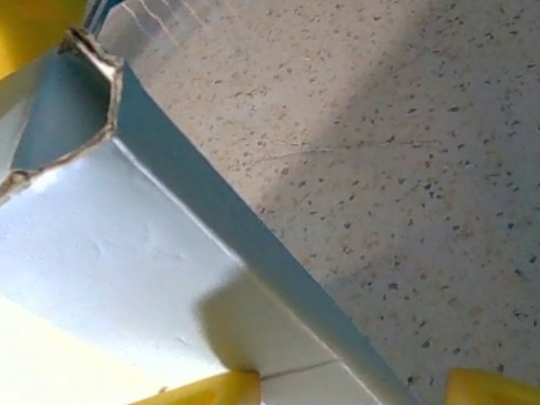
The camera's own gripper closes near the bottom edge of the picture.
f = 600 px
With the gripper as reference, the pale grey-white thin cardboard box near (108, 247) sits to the left.
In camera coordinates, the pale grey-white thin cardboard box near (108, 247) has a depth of 6.9 cm.
